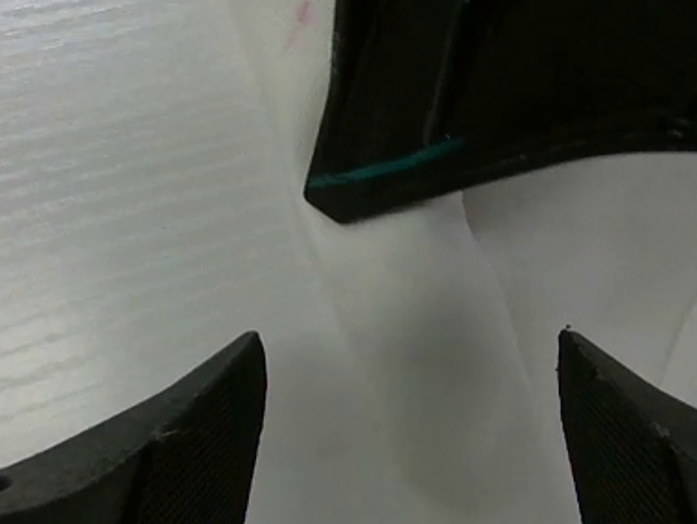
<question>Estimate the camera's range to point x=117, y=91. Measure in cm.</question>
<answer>It's about 16.8 centimeters away.</answer>
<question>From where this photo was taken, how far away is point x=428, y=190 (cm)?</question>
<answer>The camera is 13.8 centimeters from point x=428, y=190.</answer>
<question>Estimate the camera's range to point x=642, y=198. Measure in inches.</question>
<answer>It's 7.8 inches away.</answer>
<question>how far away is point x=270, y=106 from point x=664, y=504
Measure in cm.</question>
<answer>Close to 12.8 centimeters.</answer>
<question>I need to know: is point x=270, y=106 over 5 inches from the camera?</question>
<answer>Yep</answer>
